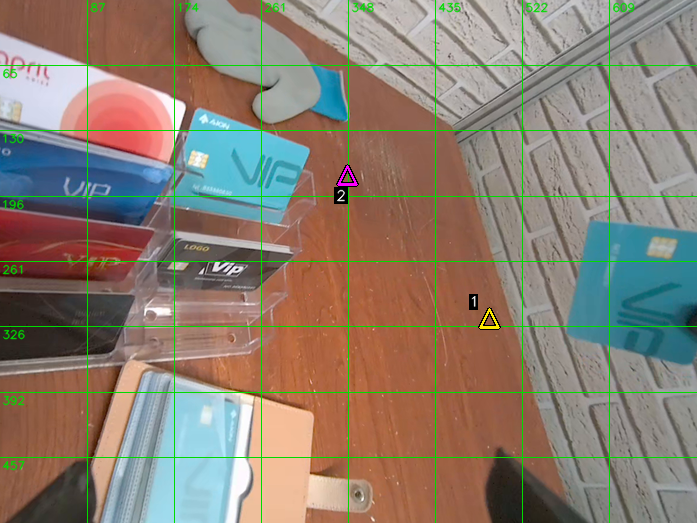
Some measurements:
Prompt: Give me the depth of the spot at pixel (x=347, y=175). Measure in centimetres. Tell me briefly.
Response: 50.5 cm, roughly.

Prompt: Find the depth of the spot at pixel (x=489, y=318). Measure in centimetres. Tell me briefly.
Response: 67.7 cm from the camera.

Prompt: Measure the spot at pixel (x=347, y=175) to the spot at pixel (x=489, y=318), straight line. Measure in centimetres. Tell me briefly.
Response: Somewhere around 33.8 cm.

